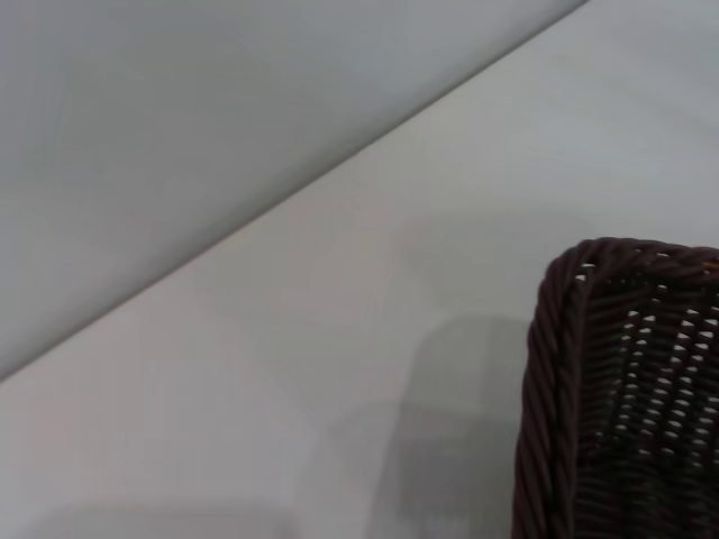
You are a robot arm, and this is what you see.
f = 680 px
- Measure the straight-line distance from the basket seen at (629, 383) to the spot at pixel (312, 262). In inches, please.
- 6.5 in or so.
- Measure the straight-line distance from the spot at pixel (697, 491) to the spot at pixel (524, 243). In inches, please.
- 5.9 in or so.
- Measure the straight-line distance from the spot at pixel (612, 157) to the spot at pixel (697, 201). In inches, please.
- 2.2 in or so.
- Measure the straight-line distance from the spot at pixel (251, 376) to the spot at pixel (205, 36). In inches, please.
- 6.1 in or so.
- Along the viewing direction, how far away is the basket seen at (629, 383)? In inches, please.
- Estimated at 11.6 in.
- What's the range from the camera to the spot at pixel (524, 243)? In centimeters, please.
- Looks like 38.5 cm.
